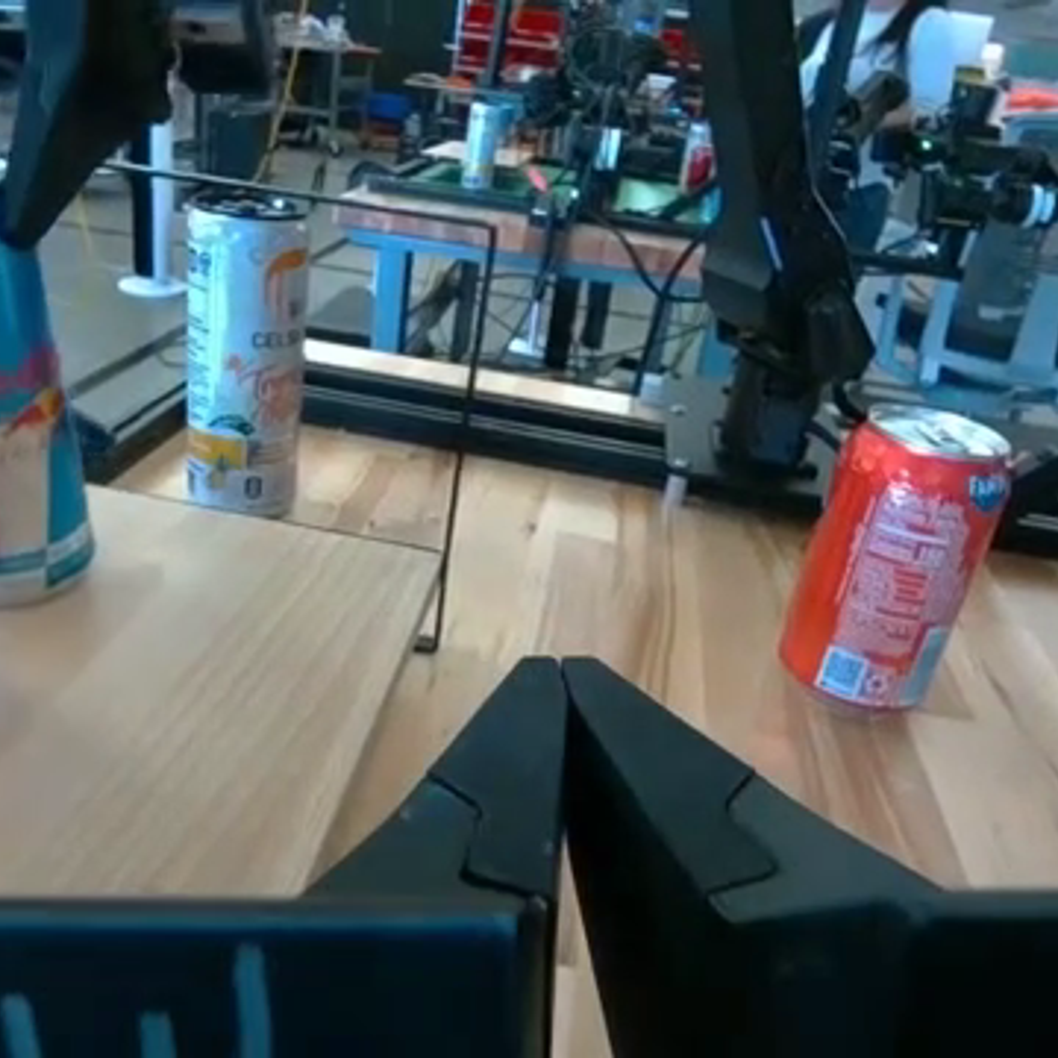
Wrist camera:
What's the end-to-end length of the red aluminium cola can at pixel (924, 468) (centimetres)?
12.8 centimeters

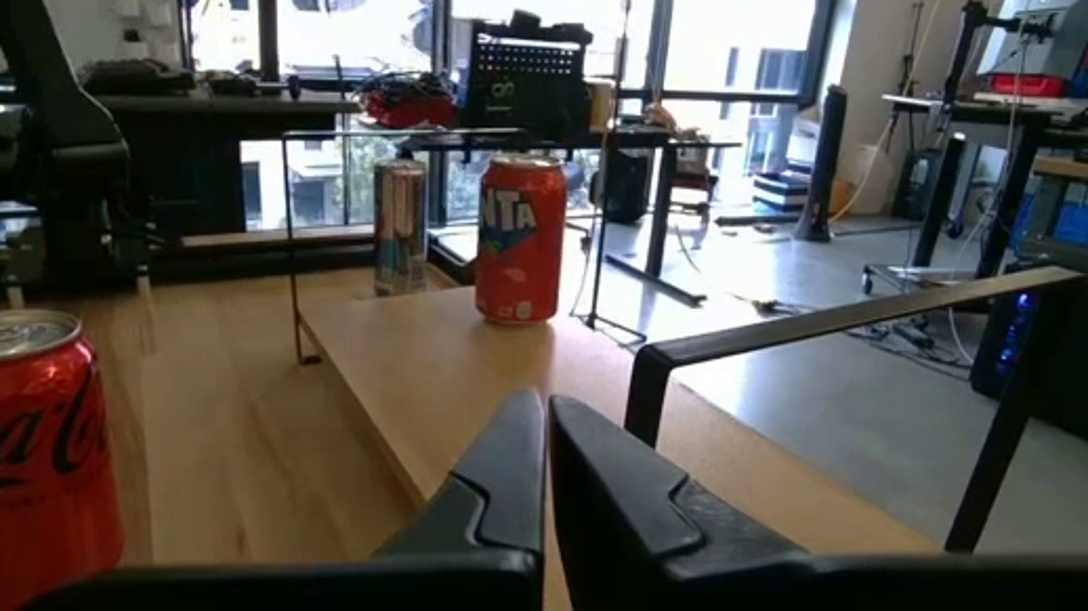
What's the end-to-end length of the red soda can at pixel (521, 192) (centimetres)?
12.3 centimeters

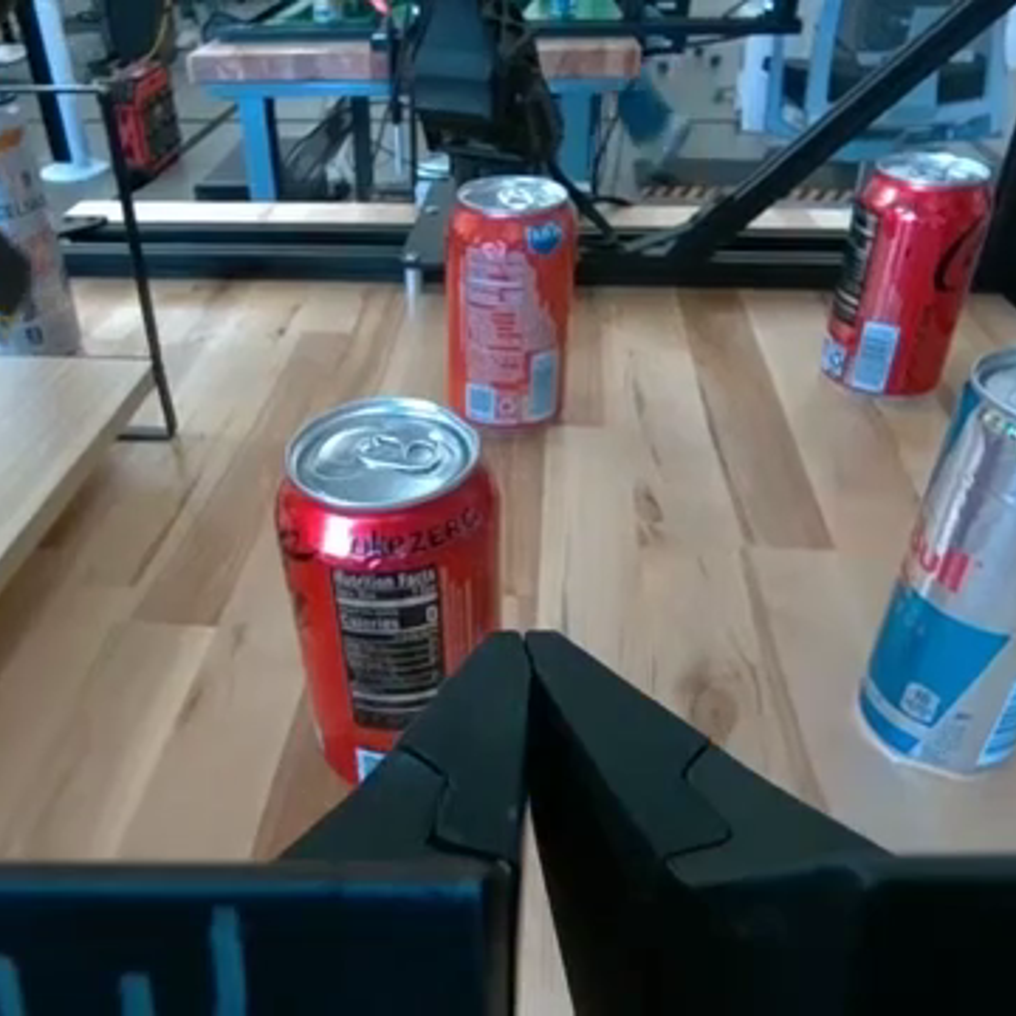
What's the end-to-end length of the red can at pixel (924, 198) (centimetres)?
12.6 centimeters

